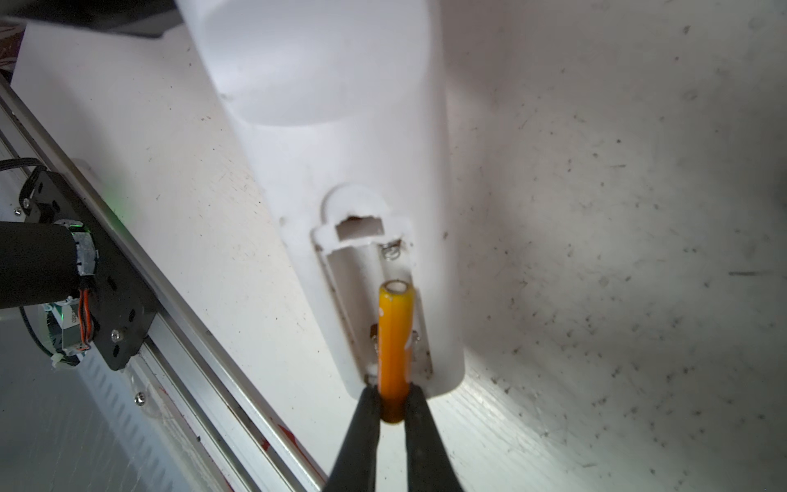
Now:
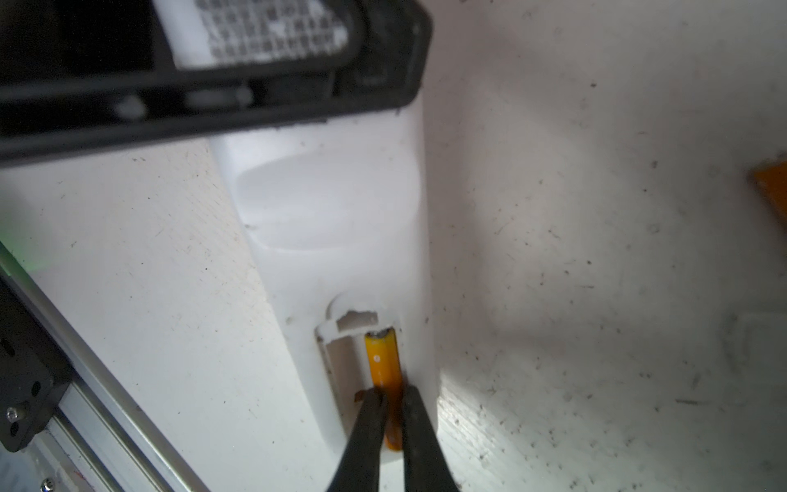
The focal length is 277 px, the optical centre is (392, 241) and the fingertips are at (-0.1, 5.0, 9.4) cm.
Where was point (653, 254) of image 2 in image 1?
[691, 122]
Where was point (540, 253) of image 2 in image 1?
[565, 140]
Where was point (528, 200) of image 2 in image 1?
[551, 90]
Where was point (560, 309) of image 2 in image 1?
[591, 193]
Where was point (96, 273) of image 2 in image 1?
[175, 219]
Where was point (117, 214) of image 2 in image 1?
[190, 167]
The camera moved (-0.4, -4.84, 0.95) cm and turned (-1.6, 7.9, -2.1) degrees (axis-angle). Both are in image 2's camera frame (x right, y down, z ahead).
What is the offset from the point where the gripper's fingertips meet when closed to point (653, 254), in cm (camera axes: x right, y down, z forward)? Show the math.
Match in image 1: (691, 122)
Lens distortion: small
With the camera's turn undone = (691, 122) rotated by (1.6, -7.9, 2.1) degrees = (625, 137)
Disparity in y = 137 − 254 = -117 px
Pixels from centre = 137 − 241 = -104 px
Depth = (focal length × move down − pixels from centre × move ahead) / disparity = (277 × (-4.84) − (-104) × 0.95) / (-117) = (-1340.68 − (-98.8)) / (-117) = -1241.88 / (-117) = 10.6 cm
Right of the camera = (x − centre x) × depth / focal length = (653 − 392) × 10.6 / 277 = 10.0 cm
Down from the camera = (y − centre y) × depth / focal length = (254 − 241) × 10.6 / 277 = 0.5 cm
Offset = (right, down, depth) − fingertips = (10.0, 0.5, 10.6) − (-0.1, 5.0, 9.4) = (10.1, -4.5, 1.2) cm
Between the fingers? no
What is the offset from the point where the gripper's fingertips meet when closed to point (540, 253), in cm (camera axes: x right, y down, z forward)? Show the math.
Match in image 1: (565, 140)
Lens distortion: small
With the camera's turn undone = (565, 140) rotated by (1.6, -7.9, 2.1) degrees = (521, 144)
Disparity in y = 144 − 253 = -109 px
Pixels from centre = 144 − 241 = -97 px
Depth = (focal length × move down − pixels from centre × move ahead) / disparity = (277 × (-4.84) − (-97) × 0.95) / (-109) = (-1340.68 − (-92.15)) / (-109) = -1248.53 / (-109) = 11.5 cm
Right of the camera = (x − centre x) × depth / focal length = (540 − 392) × 11.5 / 277 = 6.1 cm
Down from the camera = (y − centre y) × depth / focal length = (253 − 241) × 11.5 / 277 = 0.5 cm
Offset = (right, down, depth) − fingertips = (6.1, 0.5, 11.5) − (-0.1, 5.0, 9.4) = (6.2, -4.5, 2.1) cm
Between the fingers? no
